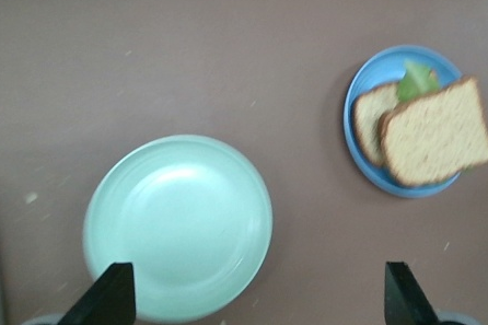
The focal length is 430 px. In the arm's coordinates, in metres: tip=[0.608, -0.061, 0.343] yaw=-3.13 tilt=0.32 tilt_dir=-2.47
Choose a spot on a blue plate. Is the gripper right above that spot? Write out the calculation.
Blue plate: pixel (371, 76)
Where the gripper would land: (206, 196)
Error right in the image ≈ 0.221 m
Error up in the image ≈ 0.150 m
Image right, in the arm's axes = (cos(yaw), sin(yaw)) = (cos(-3.13), sin(-3.13)) = (-1.000, -0.012)
Image up, in the arm's axes = (-sin(yaw), cos(yaw)) = (0.012, -1.000)
Move = error right × image right + error up × image up = 0.221 × (-1.000, -0.012) + 0.150 × (0.012, -1.000) = (-0.219, -0.153) m
New position = tip + move = (0.608, -0.061) + (-0.219, -0.153) = (0.389, -0.214) m
Distance to move = √((-0.219)² + (-0.153)²) = 0.267 m
Lined up (within 0.02 m)? 0.267 ≥ 0.02, so no
